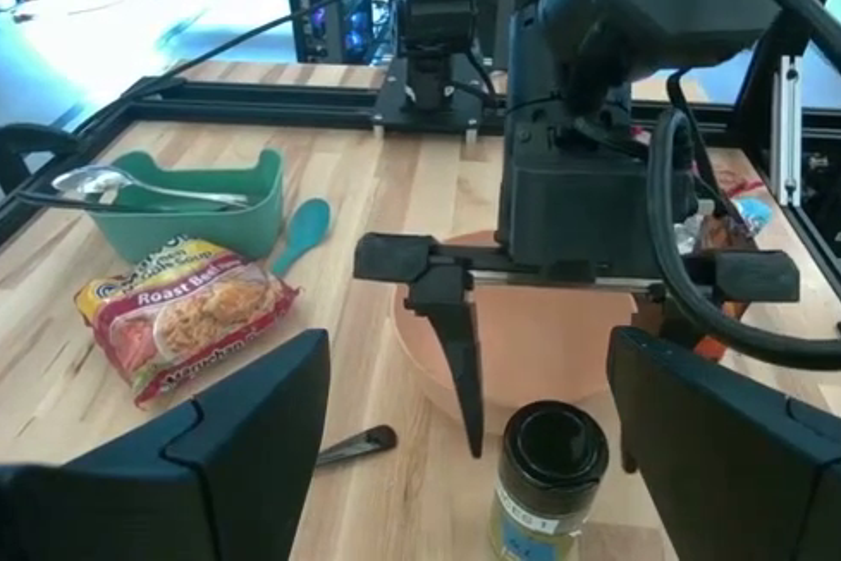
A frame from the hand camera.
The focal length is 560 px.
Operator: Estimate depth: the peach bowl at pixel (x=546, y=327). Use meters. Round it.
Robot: 0.40 meters
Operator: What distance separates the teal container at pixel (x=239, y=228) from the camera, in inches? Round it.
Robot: 18 inches
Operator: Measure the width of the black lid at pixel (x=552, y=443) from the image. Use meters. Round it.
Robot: 0.04 meters
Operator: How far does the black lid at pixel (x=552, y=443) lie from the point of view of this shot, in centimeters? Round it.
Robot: 24 centimeters
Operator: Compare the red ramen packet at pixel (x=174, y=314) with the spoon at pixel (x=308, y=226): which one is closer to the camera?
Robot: The red ramen packet
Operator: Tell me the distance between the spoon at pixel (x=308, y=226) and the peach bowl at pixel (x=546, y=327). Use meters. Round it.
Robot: 0.23 meters
